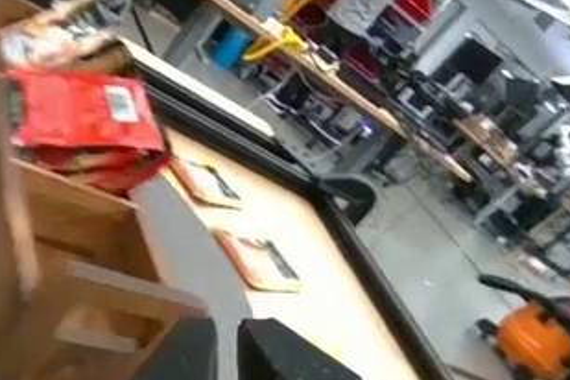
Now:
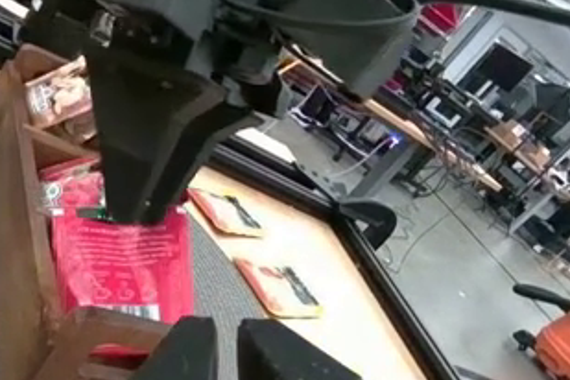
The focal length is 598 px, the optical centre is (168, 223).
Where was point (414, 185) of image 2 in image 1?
[384, 175]
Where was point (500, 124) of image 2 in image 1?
[470, 117]
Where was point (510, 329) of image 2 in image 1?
[472, 317]
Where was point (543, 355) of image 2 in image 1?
[504, 343]
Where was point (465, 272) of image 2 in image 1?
[431, 261]
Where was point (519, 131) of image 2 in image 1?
[487, 125]
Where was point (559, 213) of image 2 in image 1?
[523, 206]
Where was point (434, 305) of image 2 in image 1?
[400, 293]
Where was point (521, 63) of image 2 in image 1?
[491, 57]
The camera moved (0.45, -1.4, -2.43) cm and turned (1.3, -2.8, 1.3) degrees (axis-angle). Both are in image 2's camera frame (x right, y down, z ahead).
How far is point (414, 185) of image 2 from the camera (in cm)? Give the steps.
Match in image 1: (384, 175)
Lens distortion: small
With the camera's turn undone = (384, 175) rotated by (-1.3, 2.8, -1.3) degrees = (416, 183)
Shift in x = 416 - 414 = 2 px, too small to triangulate
Depth by eye: about 434.7 cm
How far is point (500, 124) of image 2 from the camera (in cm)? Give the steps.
Match in image 1: (470, 117)
Lens distortion: small
With the camera's turn undone = (470, 117) rotated by (-1.3, 2.8, -1.3) degrees = (504, 121)
Shift in x = 504 - 500 = 4 px, too small to triangulate
Depth by eye: about 410.4 cm
